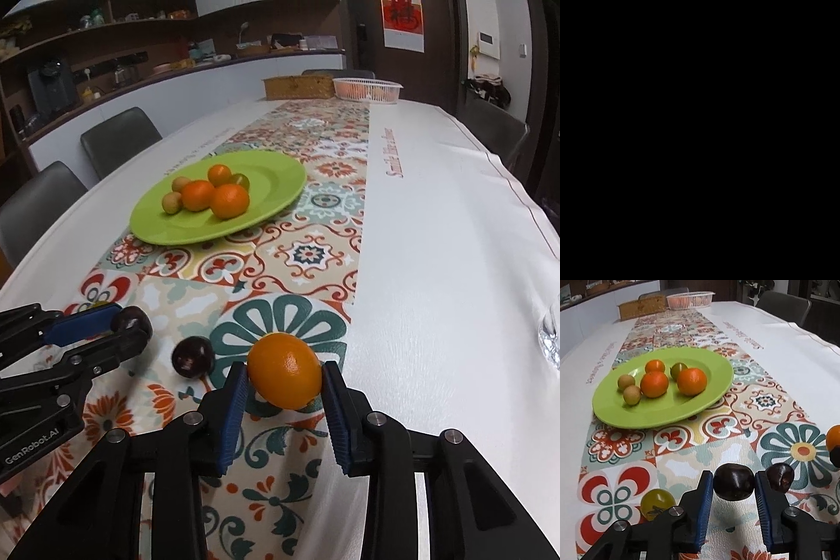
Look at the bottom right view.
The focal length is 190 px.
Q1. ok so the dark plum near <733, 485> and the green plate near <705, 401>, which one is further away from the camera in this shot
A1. the green plate

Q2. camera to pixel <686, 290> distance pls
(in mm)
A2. approximately 1088 mm

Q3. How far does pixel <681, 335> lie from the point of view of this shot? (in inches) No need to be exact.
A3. approximately 19 in

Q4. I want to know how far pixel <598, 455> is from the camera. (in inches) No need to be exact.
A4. approximately 8 in

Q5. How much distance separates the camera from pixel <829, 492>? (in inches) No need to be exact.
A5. approximately 5 in

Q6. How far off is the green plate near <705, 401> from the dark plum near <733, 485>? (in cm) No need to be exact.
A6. approximately 13 cm

